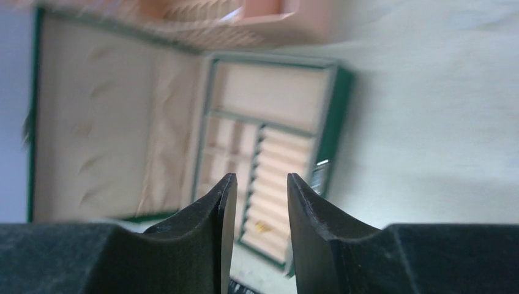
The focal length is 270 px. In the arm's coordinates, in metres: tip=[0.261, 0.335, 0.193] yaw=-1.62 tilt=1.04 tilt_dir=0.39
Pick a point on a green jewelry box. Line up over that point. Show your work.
Green jewelry box: pixel (157, 116)
Where the gripper would land: (357, 165)
Error right in the image ≈ -0.211 m
Error up in the image ≈ 0.059 m
Image right, in the arm's axes = (cos(yaw), sin(yaw)) = (cos(-1.62), sin(-1.62)) = (-0.049, -0.999)
Image up, in the arm's axes = (-sin(yaw), cos(yaw)) = (0.999, -0.049)
Move = error right × image right + error up × image up = -0.211 × (-0.049, -0.999) + 0.059 × (0.999, -0.049) = (0.069, 0.208) m
Target = tip + move = (0.261, 0.335) + (0.069, 0.208) = (0.330, 0.543) m
Length of the move = √(0.069² + 0.208²) = 0.219 m
Lined up before moving (within 0.02 m)? 0.219 ≥ 0.02, so no
